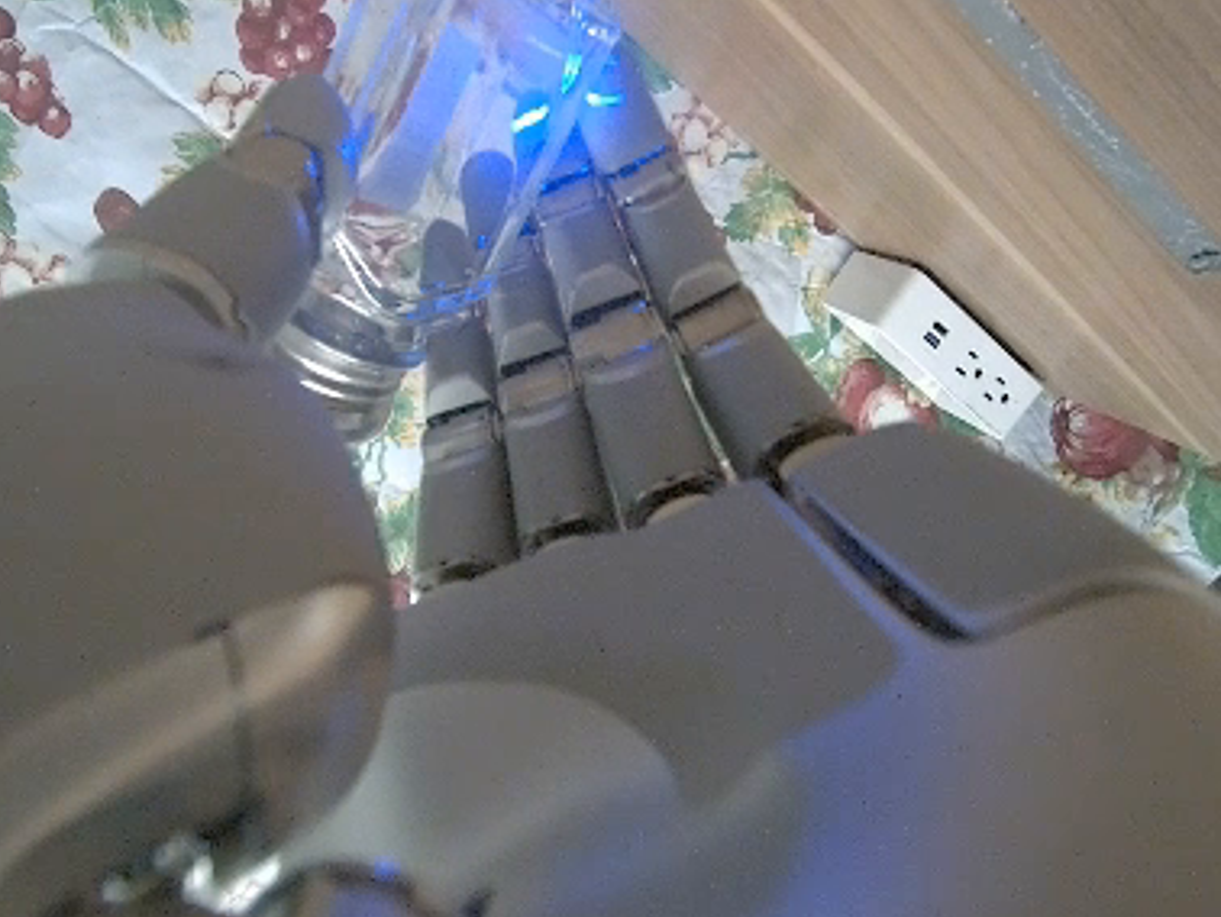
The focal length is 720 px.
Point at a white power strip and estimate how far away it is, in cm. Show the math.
Position in the image: (889, 298)
Edges: (844, 263), (1019, 416)
Size in the image = √((1019 - 844)² + (416 - 263)²) = 232 px
Actual size ≈ 15.1 cm
Depth = focal length × actual size / size in the image = 720 × 15.1 / 232 = 46.9 cm
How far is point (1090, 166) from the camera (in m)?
0.245
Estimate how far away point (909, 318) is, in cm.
46.3
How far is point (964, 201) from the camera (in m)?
0.335
